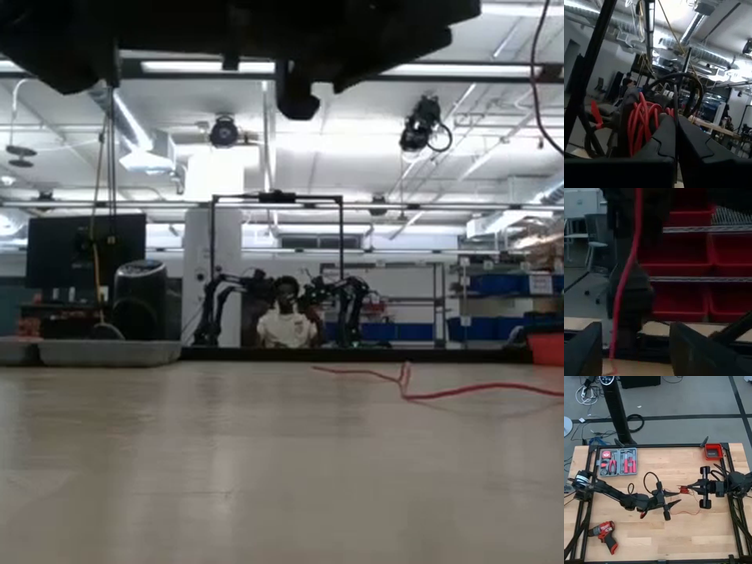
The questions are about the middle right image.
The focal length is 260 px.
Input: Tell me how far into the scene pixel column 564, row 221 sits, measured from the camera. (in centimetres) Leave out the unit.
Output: 462.5
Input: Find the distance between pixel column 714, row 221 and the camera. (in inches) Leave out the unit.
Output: 66.8
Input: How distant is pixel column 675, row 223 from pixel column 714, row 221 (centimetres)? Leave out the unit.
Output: 24.0
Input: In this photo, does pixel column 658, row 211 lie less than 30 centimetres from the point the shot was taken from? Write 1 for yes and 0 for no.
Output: 1
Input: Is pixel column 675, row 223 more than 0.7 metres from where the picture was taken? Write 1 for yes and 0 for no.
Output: 1
